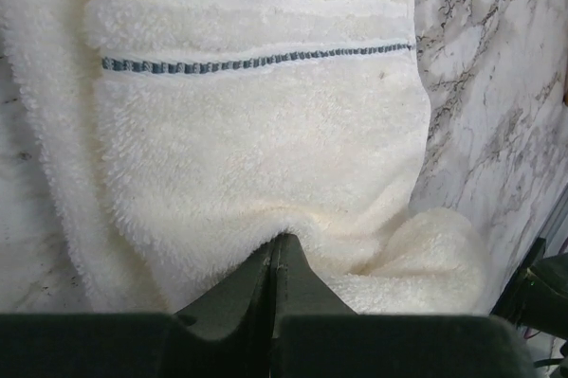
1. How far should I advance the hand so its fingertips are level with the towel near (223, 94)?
About 0.6 inches.
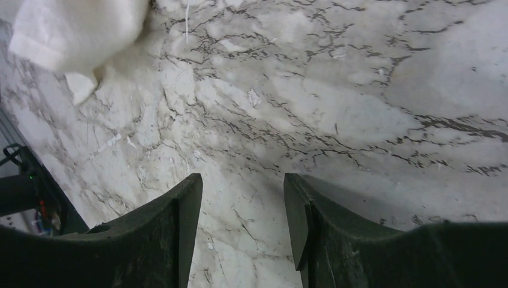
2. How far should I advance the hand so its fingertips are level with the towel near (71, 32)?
About 3.6 inches.
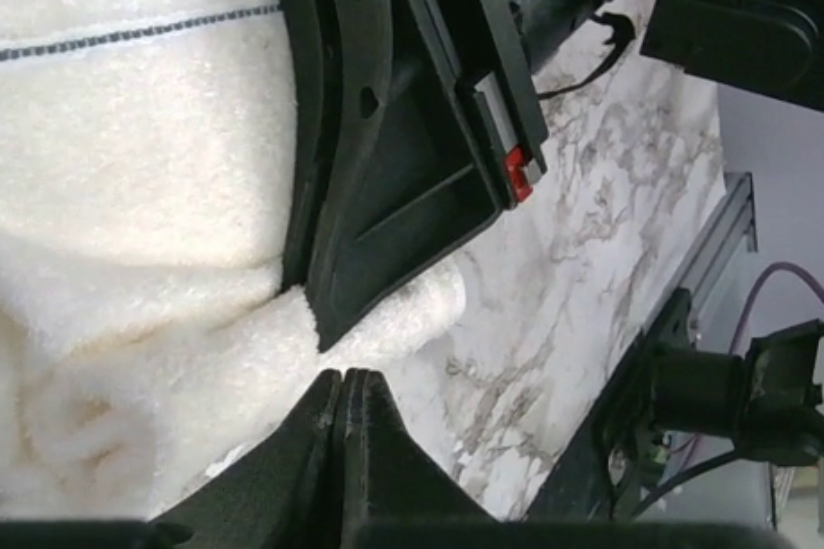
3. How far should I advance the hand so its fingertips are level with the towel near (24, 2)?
About 3.7 inches.
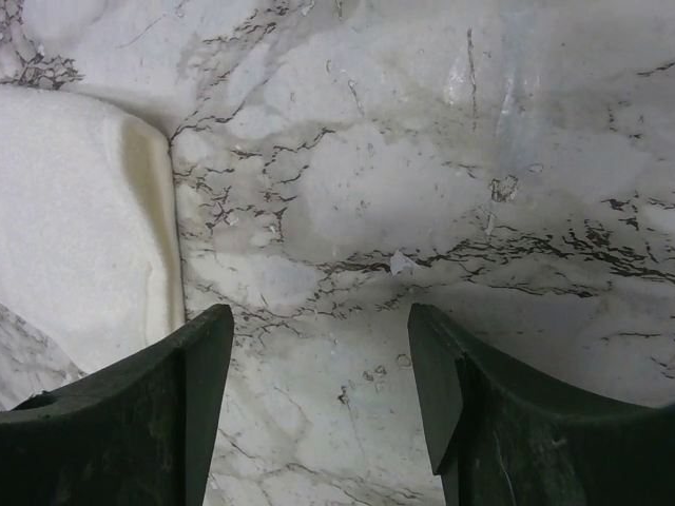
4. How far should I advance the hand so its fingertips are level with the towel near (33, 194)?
About 5.3 inches.
